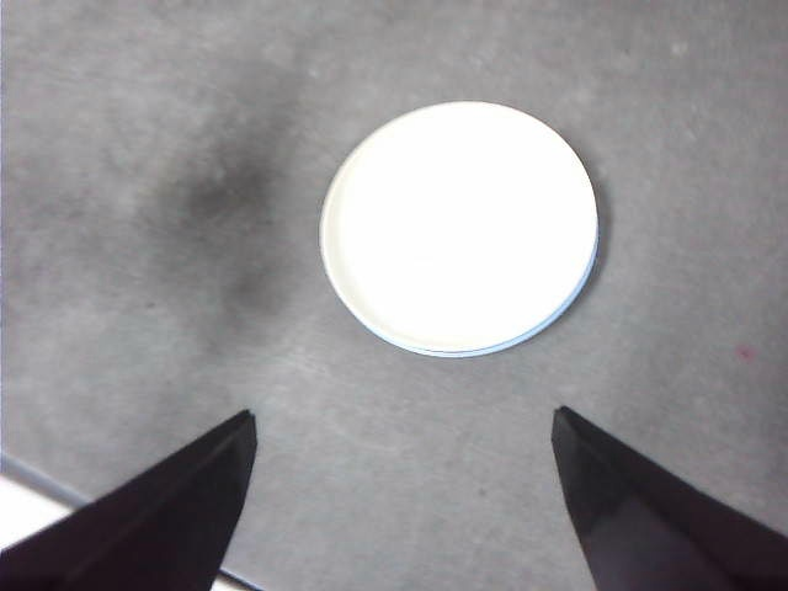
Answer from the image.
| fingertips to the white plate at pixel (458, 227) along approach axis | 32.1 centimeters |
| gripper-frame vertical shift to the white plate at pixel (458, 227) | 3.7 centimeters down |
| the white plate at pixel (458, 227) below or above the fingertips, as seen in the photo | above |
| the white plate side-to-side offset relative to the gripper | 4.3 centimeters to the right |
